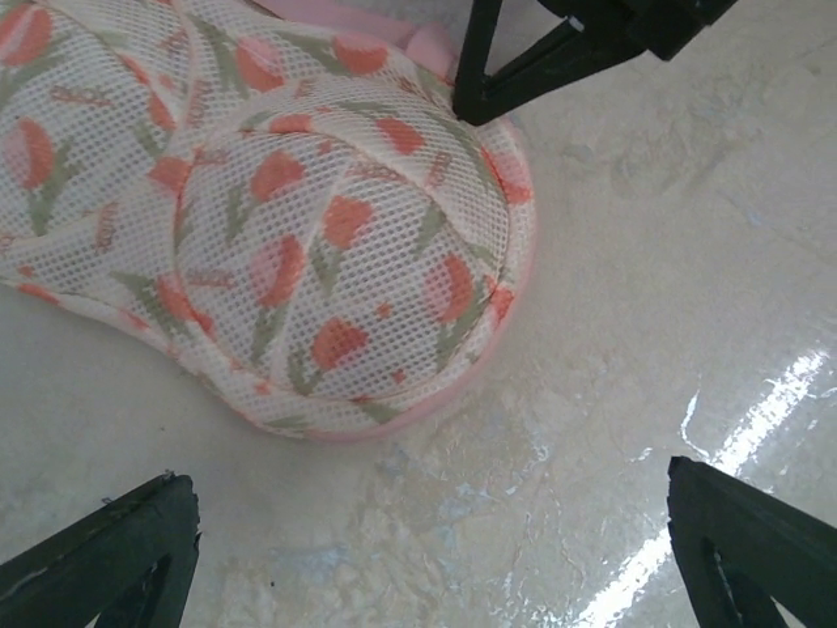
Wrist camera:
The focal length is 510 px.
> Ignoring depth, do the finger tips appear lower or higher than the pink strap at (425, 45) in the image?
lower
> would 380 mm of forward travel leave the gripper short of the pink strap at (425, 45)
nope
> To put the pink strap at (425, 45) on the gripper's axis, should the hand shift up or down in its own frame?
up
